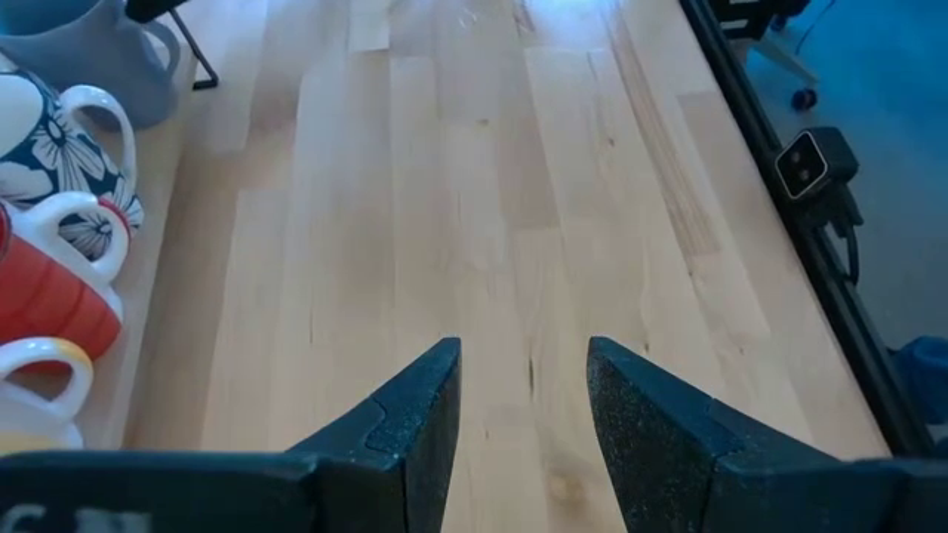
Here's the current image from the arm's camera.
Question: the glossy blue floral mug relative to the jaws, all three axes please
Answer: left 0.262 m / up 0.021 m / forward 0.188 m

